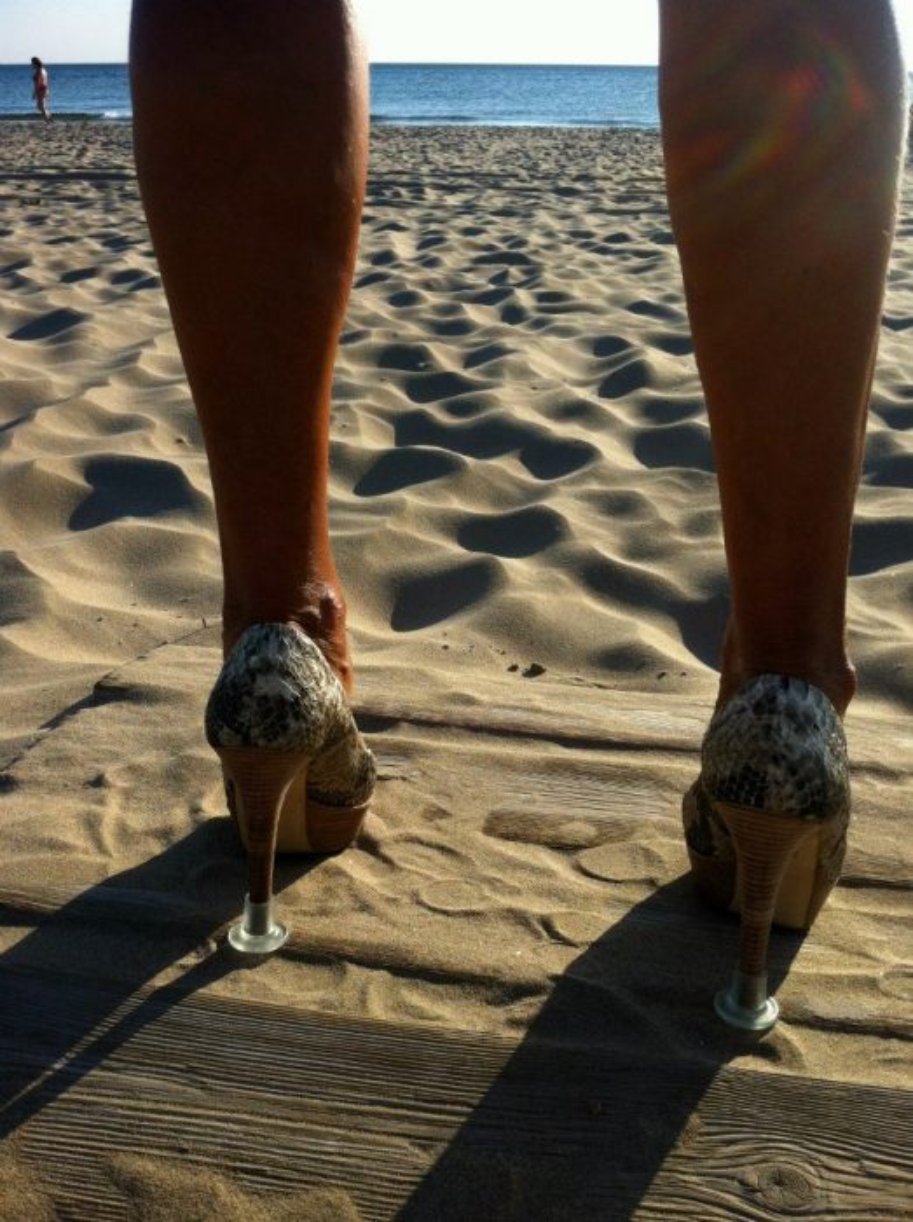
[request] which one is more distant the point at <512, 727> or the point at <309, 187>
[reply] the point at <512, 727>
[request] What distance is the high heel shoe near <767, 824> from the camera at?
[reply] 95.4 centimeters
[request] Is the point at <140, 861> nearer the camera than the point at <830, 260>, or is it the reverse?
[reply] the point at <830, 260>
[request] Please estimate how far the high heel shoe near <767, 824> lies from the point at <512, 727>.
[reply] 39.5 centimeters
